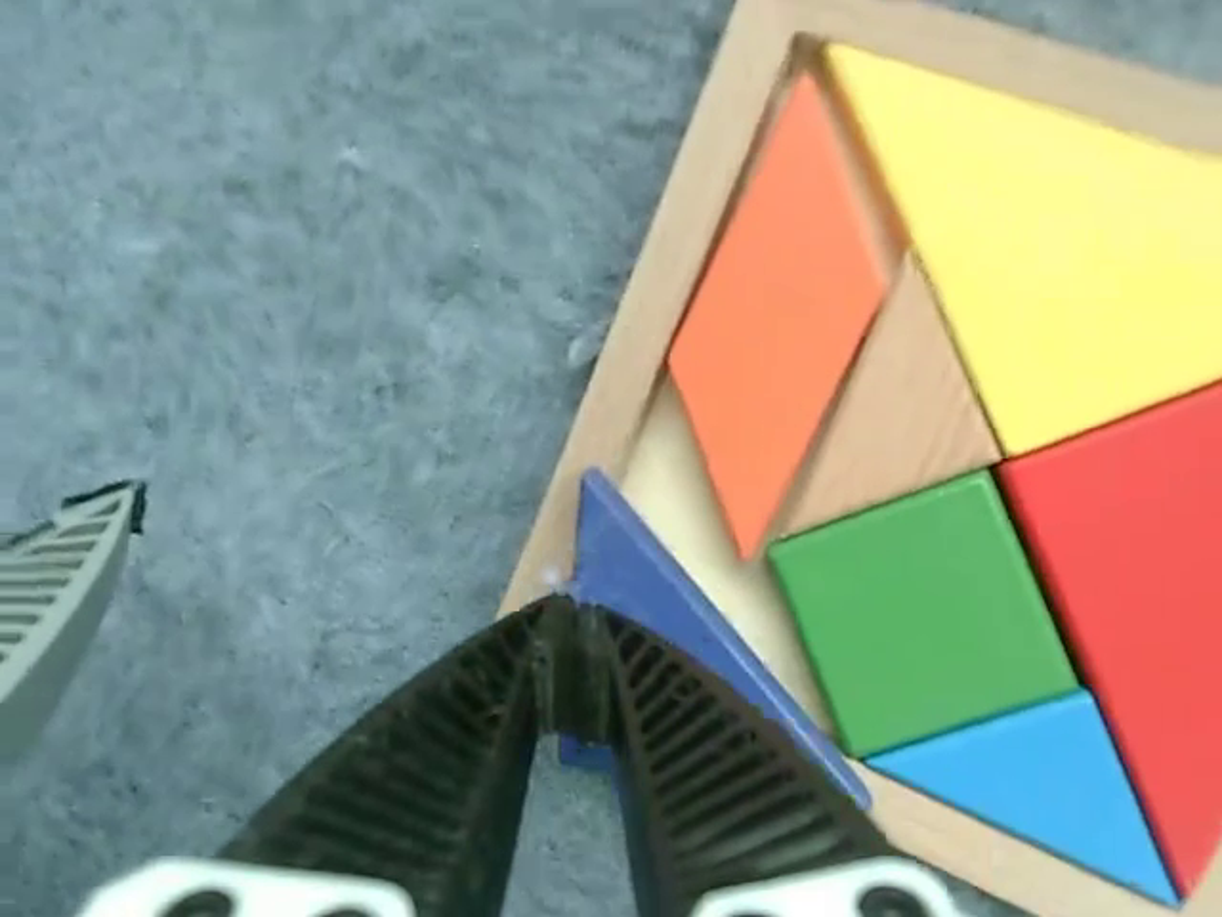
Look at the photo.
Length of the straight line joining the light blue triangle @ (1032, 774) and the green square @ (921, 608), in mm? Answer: 28 mm
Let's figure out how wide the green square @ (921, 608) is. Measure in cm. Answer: 3 cm
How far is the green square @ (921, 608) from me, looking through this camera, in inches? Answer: 5 in
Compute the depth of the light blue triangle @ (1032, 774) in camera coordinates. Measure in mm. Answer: 125 mm
